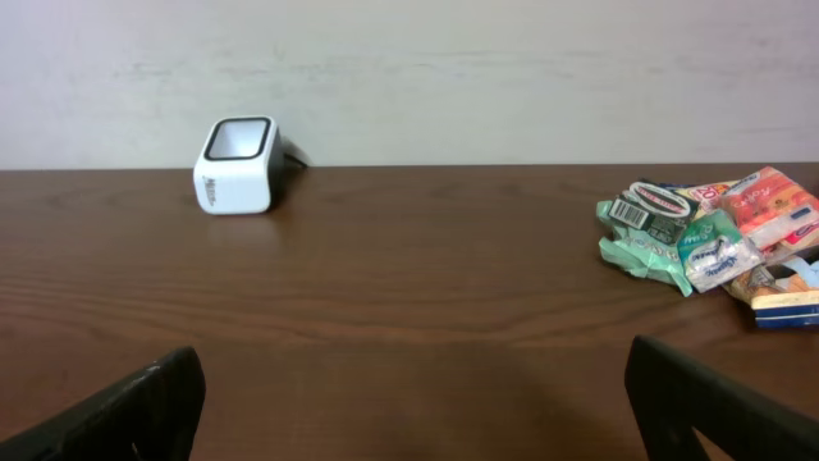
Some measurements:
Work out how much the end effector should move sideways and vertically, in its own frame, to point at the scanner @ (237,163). Shift 19.8 cm to the left and 5.9 cm down.
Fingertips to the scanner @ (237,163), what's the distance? Around 44.5 cm, I'd say.
